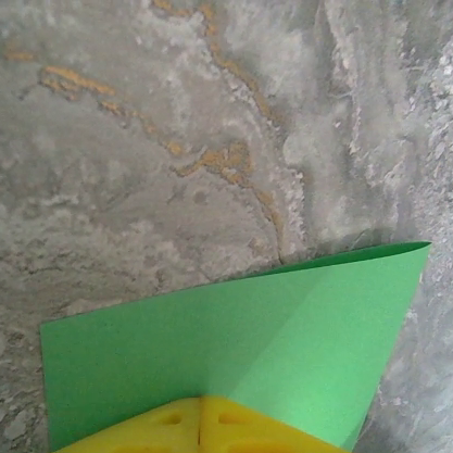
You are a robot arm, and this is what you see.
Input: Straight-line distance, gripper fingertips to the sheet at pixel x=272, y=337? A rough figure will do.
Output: 1 inch.
